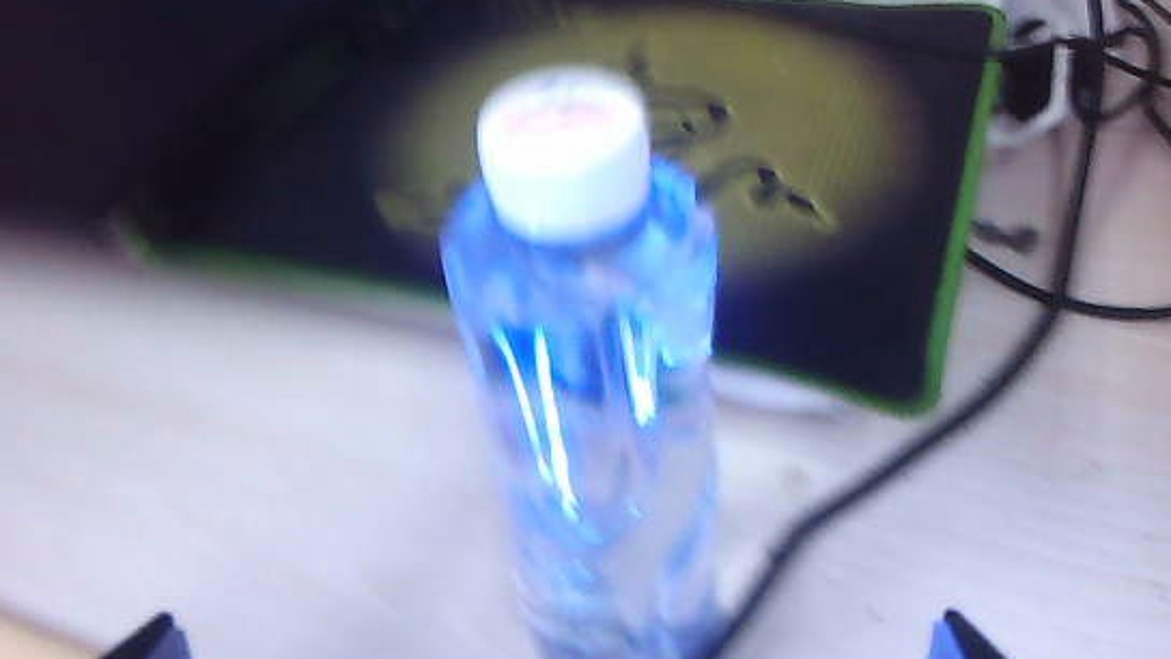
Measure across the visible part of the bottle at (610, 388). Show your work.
Actual size ~ 4.9 cm
Endpoints: (478, 388), (711, 388)
Size in the image = 711 - 478 = 233 px
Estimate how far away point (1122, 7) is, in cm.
55.0
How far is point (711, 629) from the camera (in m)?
0.28
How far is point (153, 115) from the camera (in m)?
0.37
